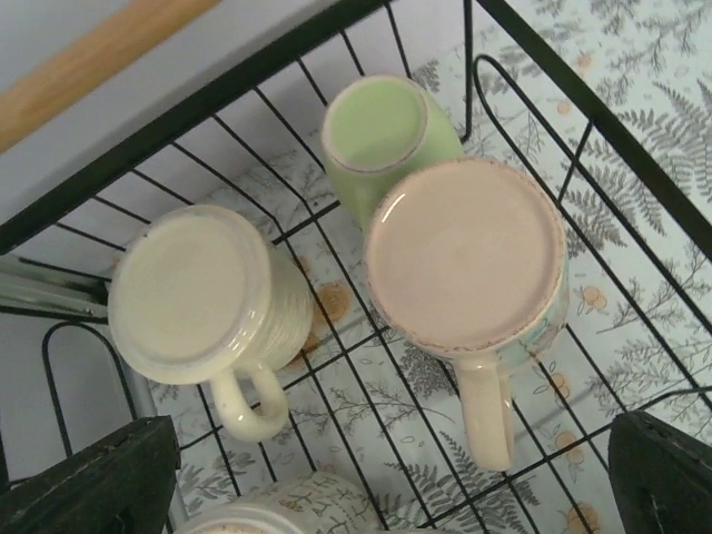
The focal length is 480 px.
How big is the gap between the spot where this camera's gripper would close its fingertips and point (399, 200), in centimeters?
11.0

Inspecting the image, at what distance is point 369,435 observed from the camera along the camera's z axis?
327 mm

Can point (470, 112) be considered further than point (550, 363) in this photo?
Yes

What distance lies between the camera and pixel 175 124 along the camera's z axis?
24.8 cm

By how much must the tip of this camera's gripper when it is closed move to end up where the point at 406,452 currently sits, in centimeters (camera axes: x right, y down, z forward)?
(2.7, 8.8, 22.2)

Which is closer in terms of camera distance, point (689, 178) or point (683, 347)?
point (683, 347)

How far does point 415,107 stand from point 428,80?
0.548ft

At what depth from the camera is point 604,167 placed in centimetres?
32.5

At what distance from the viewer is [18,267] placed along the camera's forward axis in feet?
1.225

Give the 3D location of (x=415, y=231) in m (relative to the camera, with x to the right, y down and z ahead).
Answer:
(0.023, -0.013, 0.181)

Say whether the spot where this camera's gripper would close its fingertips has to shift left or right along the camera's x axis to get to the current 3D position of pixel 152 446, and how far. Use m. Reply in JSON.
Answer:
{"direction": "left", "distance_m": 0.043}

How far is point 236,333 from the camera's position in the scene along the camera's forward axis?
254 millimetres

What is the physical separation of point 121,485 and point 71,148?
29.5 centimetres

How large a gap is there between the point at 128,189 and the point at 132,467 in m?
0.310

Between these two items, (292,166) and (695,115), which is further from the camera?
(292,166)

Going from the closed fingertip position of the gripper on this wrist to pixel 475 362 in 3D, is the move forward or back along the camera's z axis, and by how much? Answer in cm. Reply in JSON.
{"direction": "forward", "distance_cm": 8.7}

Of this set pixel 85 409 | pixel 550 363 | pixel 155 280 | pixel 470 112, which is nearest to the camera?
pixel 155 280

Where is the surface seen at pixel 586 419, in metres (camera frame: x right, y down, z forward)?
(0.143, 0.095, 0.290)

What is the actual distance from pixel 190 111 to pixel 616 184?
274mm

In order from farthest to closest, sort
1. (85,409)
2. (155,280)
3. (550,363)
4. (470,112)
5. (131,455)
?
1. (85,409)
2. (470,112)
3. (550,363)
4. (155,280)
5. (131,455)

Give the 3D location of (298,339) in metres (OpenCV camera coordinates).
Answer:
(-0.037, 0.047, 0.315)

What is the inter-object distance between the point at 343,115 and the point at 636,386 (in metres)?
0.238

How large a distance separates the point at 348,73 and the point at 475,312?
25.5 cm

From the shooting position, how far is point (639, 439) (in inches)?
3.15

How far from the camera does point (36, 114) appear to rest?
214 millimetres

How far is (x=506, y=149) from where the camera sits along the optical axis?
1.149 ft

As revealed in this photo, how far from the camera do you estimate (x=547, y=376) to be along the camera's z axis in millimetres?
300
